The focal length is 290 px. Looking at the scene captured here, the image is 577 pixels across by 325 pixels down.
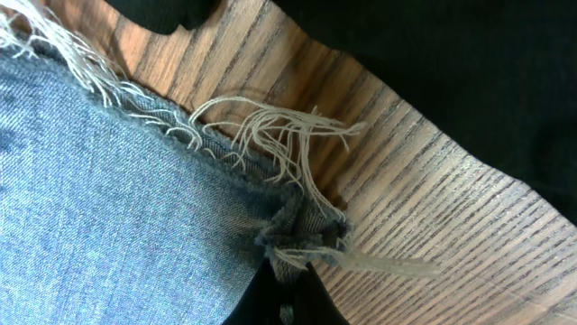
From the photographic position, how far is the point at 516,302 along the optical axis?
8.8cm

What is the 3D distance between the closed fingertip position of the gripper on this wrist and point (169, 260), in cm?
4.0

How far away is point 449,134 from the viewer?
61 millimetres

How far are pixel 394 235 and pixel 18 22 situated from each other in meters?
0.113

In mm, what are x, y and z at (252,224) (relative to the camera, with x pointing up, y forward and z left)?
(-19, 88, 10)

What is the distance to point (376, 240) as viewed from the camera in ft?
0.283

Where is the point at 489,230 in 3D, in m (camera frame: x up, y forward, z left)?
(-0.019, 0.080, -0.056)

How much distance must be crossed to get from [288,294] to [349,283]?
1.26 inches

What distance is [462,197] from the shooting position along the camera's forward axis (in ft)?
0.252

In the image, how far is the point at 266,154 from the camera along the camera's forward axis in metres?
0.079

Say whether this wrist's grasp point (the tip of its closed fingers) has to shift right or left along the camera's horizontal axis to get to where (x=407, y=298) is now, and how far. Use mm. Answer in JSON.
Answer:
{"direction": "right", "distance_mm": 40}

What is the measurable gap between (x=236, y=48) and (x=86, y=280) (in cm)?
10.3

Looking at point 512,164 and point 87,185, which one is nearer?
point 512,164

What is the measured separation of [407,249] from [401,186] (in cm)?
2.2

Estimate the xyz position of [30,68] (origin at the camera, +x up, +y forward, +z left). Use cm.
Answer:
(2.4, 7.4, 6.5)

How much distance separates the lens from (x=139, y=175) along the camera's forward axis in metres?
0.085

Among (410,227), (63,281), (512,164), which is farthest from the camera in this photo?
(63,281)

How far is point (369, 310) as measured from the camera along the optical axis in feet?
0.324

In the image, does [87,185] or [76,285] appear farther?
[76,285]

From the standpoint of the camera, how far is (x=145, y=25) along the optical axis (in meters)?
0.062

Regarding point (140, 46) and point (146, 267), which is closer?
point (140, 46)

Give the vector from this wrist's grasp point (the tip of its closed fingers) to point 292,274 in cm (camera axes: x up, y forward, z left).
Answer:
(0.5, -1.9, -0.2)

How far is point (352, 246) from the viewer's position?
0.289 feet

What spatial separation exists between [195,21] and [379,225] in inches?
2.78

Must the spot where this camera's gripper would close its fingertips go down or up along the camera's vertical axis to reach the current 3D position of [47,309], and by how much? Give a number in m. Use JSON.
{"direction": "down", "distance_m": 0.026}

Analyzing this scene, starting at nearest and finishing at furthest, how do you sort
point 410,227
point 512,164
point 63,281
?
point 512,164, point 410,227, point 63,281

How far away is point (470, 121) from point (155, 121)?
75 mm
